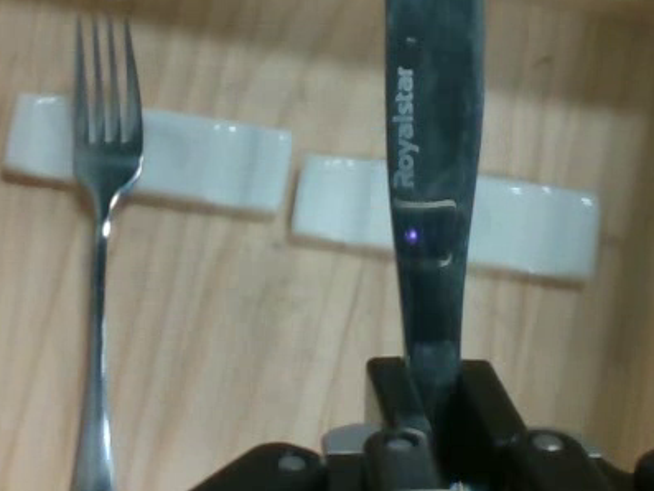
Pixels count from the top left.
Q1. what depth is the spot at [346, 327] at
A1. about 39.5 cm

Q2. At what distance from the camera does the spot at [493, 346] appear?
A2. about 39.1 cm

Q3. Give me the range from the camera to the spot at [493, 254].
A3. about 39.0 cm

Q4. Is the spot at [76, 435] less than 20 cm away from where the picture was taken?
A4. no

Q5. What distance is there between the spot at [493, 346] and the spot at [7, 221]?
A5. about 20.2 cm

Q6. Depth to the spot at [373, 126], please.
A6. about 40.5 cm

